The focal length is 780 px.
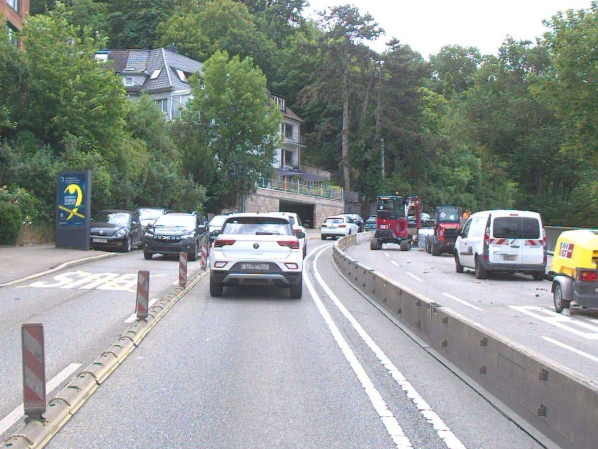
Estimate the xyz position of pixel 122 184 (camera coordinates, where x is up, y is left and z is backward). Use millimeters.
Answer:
(1756, 8181, -35620)

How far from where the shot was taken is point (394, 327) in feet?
36.9

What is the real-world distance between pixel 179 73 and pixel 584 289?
6770 centimetres

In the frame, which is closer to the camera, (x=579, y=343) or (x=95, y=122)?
(x=579, y=343)

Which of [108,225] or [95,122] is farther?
[95,122]

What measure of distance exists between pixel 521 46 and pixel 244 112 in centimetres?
2029

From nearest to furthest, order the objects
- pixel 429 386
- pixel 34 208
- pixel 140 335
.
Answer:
pixel 429 386 < pixel 140 335 < pixel 34 208

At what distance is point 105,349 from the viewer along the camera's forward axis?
8.63 m

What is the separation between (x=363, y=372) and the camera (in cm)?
779

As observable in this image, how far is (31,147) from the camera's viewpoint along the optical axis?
31231 millimetres

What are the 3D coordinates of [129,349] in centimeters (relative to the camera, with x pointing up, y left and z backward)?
(-132, 188, -856)

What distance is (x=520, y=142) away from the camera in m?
57.0

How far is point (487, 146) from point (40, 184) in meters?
41.0

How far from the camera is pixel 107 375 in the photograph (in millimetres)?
7206

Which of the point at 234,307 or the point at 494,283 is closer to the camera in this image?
the point at 234,307

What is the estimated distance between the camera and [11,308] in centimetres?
1192

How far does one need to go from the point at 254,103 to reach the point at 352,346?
158ft

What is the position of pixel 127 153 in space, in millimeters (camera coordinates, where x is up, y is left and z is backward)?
(3277, 8297, -37148)

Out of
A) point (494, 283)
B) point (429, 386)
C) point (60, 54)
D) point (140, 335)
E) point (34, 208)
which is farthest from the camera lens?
point (60, 54)

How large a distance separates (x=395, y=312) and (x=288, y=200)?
184 feet

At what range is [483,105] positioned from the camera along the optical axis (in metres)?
55.7

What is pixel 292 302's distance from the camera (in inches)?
553

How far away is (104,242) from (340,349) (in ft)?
66.1
